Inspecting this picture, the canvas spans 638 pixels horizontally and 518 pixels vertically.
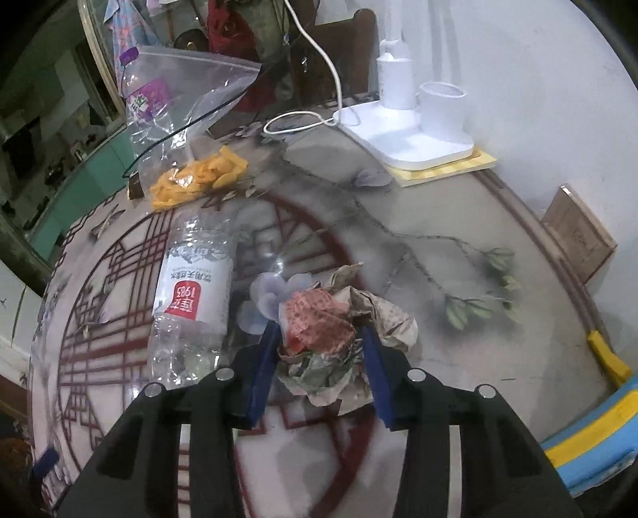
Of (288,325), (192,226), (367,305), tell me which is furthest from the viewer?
(192,226)

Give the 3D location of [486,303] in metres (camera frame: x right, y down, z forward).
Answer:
(0.126, 0.026, 0.154)

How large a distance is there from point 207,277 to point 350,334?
0.10m

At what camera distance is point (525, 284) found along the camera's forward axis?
0.15m

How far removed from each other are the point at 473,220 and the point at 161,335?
273 millimetres

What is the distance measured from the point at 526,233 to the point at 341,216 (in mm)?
193

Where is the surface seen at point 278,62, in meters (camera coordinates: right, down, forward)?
(-0.148, -0.754, 0.647)

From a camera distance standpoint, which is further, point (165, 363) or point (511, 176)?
point (511, 176)

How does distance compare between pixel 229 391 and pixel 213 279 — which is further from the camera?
pixel 213 279

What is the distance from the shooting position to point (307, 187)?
0.855 feet

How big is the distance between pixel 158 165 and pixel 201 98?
0.372 feet

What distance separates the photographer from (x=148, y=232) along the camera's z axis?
0.28 m

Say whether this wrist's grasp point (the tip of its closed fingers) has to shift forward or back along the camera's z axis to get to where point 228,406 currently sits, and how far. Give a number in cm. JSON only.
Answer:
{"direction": "back", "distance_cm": 6.4}

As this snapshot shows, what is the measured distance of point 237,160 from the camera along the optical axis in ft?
0.93

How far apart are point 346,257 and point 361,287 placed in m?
0.03

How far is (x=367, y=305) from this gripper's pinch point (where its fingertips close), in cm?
3.1

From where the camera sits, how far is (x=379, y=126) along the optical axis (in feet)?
0.93

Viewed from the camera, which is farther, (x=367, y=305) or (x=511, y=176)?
(x=511, y=176)

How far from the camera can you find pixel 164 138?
0.24 metres

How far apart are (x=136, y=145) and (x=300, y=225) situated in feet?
0.92

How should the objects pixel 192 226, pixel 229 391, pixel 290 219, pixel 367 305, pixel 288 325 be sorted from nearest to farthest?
pixel 229 391 < pixel 288 325 < pixel 367 305 < pixel 192 226 < pixel 290 219

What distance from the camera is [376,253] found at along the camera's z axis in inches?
7.72

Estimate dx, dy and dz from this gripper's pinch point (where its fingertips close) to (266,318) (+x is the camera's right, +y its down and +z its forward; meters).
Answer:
(-0.041, 0.001, 0.050)

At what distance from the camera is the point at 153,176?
10.97 inches

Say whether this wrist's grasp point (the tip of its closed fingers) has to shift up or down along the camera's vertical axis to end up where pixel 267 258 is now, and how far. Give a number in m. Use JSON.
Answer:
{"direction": "up", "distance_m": 0.045}

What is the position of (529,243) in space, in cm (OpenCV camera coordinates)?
(20.4, -2.5, 17.2)

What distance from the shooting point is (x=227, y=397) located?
6.9 cm
